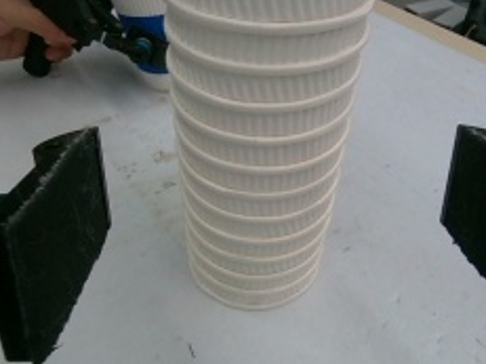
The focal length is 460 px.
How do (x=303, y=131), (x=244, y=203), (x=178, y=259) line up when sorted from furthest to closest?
(x=178, y=259) > (x=244, y=203) > (x=303, y=131)

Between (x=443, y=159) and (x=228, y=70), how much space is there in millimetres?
244

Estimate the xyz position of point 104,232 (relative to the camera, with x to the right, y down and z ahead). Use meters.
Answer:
(-0.032, 0.012, 0.107)

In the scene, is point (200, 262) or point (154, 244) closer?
point (200, 262)

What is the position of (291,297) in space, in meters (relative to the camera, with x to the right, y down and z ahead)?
(0.027, 0.064, 0.252)

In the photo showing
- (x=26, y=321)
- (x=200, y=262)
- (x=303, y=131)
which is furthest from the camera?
(x=200, y=262)

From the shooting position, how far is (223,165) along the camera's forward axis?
0.183m

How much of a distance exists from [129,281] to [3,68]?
28.7 cm

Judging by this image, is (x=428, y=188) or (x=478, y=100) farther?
(x=478, y=100)

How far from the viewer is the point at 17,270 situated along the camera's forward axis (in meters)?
0.072

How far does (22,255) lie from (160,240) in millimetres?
212

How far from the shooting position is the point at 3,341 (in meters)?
0.075

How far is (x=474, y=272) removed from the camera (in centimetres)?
27.0

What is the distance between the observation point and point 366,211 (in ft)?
0.997

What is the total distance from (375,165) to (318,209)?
0.464 ft

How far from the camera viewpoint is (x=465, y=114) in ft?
1.260

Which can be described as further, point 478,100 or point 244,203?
point 478,100

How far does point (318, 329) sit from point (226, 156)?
0.118 meters

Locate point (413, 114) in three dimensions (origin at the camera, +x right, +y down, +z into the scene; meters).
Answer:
(0.143, -0.056, 0.383)

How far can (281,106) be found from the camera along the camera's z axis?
0.531 ft

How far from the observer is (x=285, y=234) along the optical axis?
210 mm

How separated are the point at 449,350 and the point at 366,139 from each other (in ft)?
0.561

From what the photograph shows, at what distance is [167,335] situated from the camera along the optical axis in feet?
0.783
